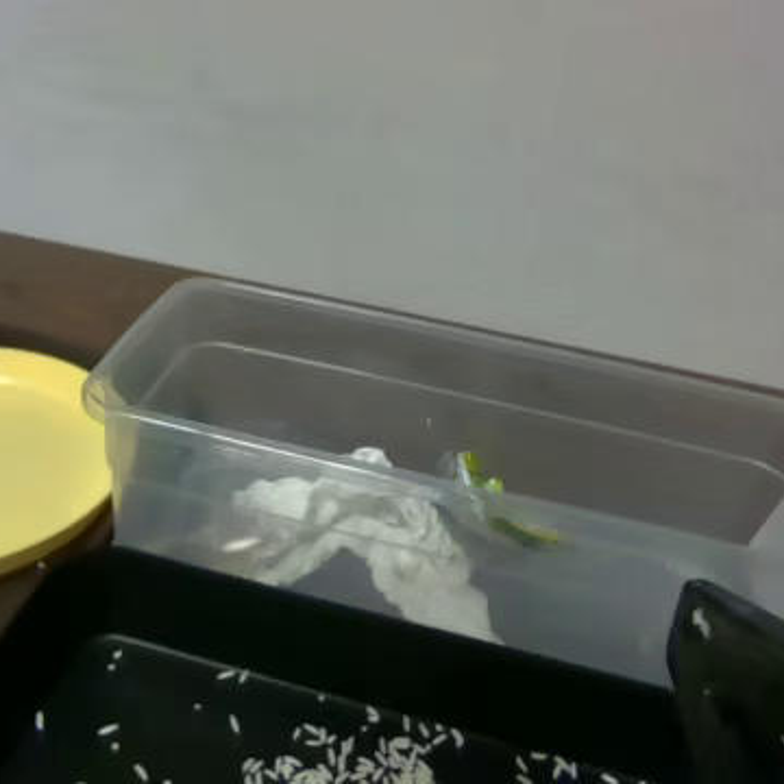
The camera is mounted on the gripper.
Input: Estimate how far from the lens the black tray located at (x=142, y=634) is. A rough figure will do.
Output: 0.28 m
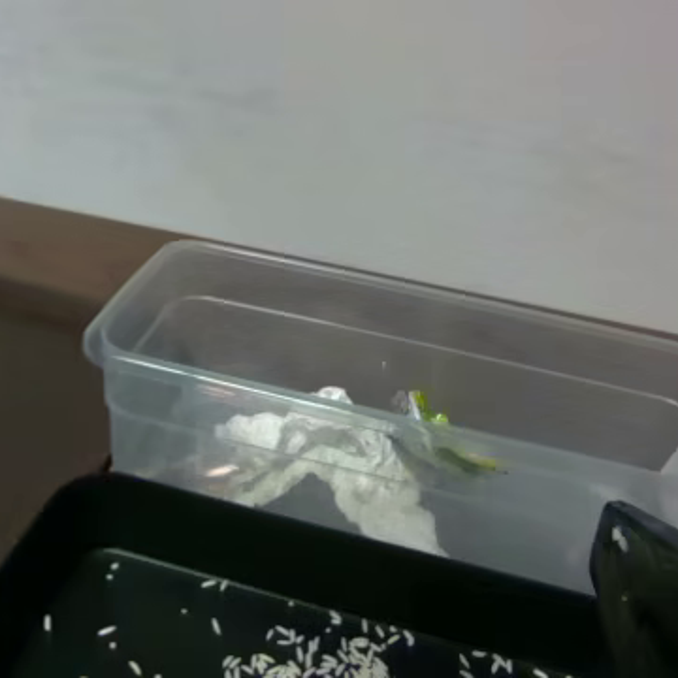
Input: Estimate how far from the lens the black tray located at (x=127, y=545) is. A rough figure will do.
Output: 0.28 m
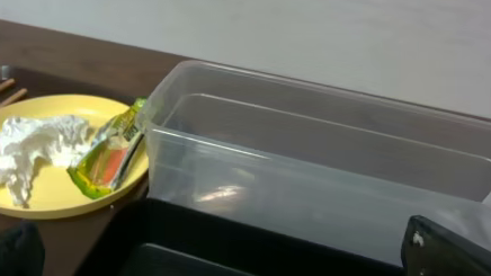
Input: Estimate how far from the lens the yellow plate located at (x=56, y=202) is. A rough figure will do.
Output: 0.31 m
